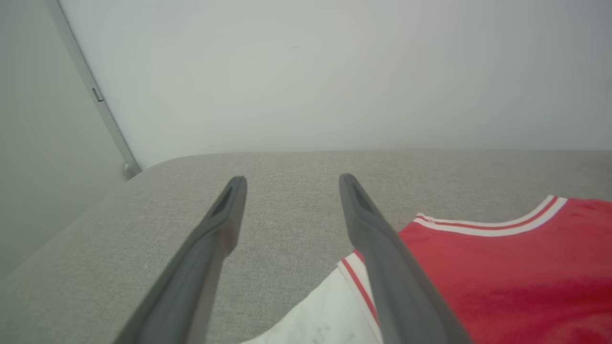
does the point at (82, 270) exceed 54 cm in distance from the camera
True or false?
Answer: False.
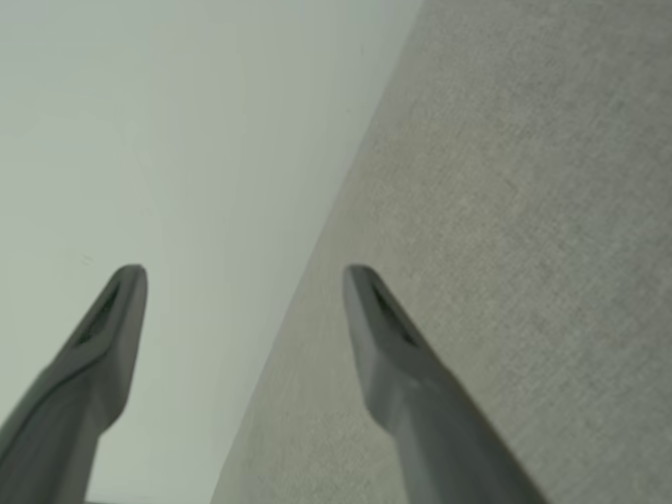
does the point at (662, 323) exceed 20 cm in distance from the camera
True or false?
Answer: False.
